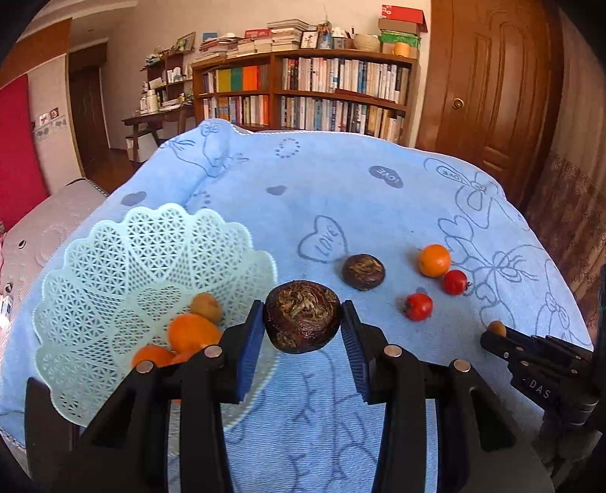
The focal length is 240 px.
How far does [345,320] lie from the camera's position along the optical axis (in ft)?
0.35

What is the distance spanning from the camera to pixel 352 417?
13.3cm

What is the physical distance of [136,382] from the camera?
5.3cm

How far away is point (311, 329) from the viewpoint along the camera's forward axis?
0.10 m

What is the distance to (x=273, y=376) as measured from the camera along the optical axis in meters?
0.16

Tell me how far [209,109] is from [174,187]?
176.4cm

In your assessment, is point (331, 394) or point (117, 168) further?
point (117, 168)

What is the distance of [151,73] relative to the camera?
1684 millimetres

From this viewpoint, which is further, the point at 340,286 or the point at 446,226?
the point at 446,226

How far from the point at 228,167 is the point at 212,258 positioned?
238 millimetres

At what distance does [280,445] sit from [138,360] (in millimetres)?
110

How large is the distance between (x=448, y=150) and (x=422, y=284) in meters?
1.29

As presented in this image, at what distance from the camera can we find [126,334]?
15.4 cm

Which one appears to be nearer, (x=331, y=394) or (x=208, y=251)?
(x=331, y=394)

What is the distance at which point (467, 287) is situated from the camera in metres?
0.21

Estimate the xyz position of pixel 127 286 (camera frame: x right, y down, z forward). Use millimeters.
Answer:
(-175, 40, 186)

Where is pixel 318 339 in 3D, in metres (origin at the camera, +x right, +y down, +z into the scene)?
(0.008, 0.044, 0.106)

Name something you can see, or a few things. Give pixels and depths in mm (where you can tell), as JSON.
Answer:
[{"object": "sky-blue towel", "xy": [342, 189], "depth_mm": 360}, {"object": "orange tangerine", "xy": [434, 260], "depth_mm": 226}, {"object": "dark brown water chestnut", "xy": [363, 272]}, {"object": "pale mint lattice basket", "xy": [112, 273], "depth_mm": 178}]
